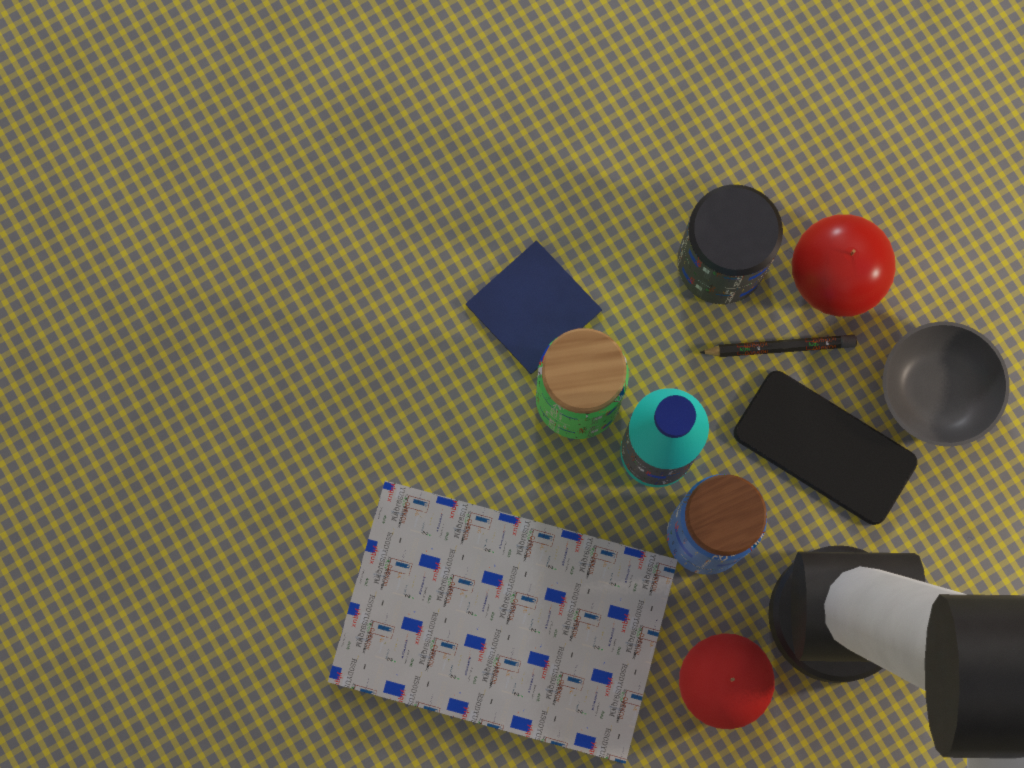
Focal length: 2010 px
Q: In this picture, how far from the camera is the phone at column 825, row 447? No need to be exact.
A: Approx. 1.6 metres.
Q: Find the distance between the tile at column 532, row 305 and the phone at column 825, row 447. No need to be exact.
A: Approx. 0.3 metres.
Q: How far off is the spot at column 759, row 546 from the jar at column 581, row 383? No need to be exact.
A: Approx. 0.2 metres.
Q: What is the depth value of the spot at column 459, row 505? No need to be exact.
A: Approx. 1.6 metres.
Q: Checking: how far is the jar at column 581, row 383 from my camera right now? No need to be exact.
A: Approx. 1.5 metres.
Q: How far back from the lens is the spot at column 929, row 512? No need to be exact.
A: Approx. 1.6 metres.
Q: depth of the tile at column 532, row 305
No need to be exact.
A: Approx. 1.7 metres.
